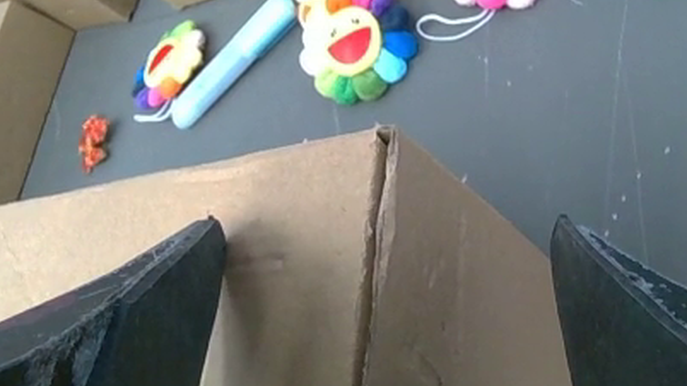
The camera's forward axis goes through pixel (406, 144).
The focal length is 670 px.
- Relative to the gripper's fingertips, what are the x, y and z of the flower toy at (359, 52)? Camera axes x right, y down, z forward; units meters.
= (-0.023, -0.072, 0.231)
